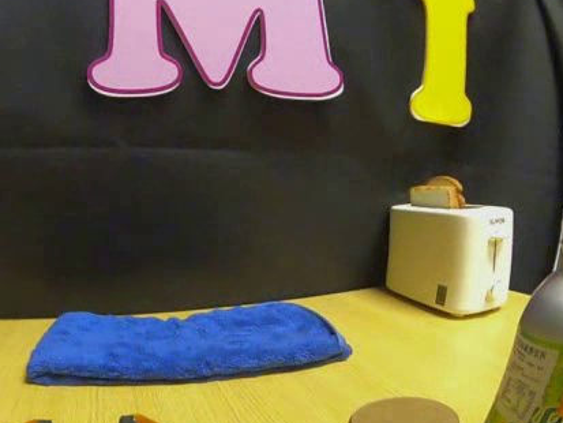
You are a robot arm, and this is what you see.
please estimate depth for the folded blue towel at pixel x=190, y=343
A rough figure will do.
Its depth is about 46 cm.
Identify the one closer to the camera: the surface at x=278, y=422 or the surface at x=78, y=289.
The surface at x=278, y=422 is closer.
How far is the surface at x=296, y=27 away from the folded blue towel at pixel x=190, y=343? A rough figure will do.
The distance is about 49 cm.
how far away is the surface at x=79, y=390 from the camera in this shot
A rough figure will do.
About 36 cm.
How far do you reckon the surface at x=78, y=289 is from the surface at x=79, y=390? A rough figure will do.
That's roughly 22 cm.
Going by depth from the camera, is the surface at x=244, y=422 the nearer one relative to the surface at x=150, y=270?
yes
